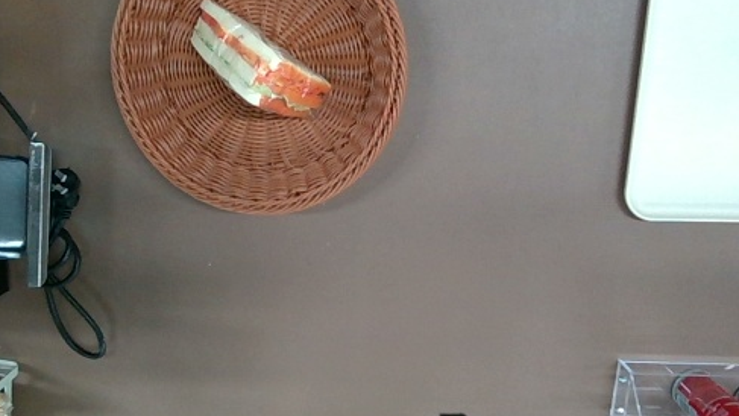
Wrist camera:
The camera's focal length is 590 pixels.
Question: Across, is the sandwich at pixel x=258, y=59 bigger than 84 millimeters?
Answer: Nope

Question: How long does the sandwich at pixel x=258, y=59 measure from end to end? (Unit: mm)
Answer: That's around 143 millimeters.

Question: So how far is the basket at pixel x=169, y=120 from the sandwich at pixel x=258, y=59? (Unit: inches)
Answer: approx 6.3 inches

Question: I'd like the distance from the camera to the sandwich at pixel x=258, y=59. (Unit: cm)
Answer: Estimated at 51.4 centimeters.

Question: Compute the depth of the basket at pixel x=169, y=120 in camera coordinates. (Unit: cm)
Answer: Roughly 62.2 centimeters.

